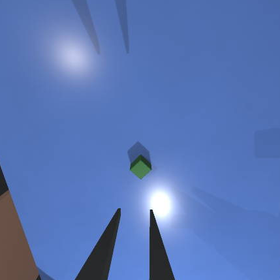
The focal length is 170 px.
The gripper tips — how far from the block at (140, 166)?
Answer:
3.9 inches
